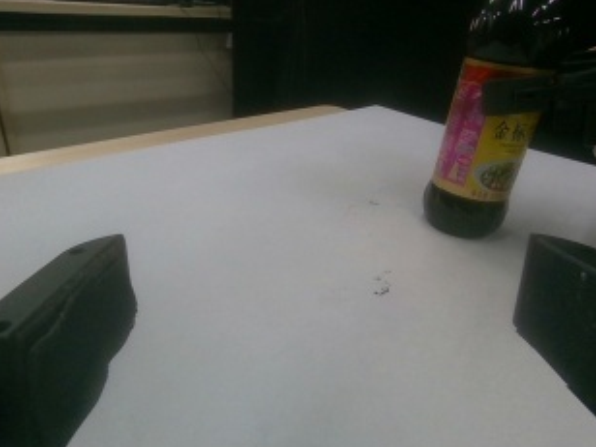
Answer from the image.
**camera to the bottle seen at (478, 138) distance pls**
12.0 inches

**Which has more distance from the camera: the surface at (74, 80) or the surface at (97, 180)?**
the surface at (74, 80)

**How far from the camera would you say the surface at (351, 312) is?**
9.8 inches

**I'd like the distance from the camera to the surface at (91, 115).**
59.3 inches

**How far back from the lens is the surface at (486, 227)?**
13.2 inches

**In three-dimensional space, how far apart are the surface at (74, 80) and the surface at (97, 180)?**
50.7 inches

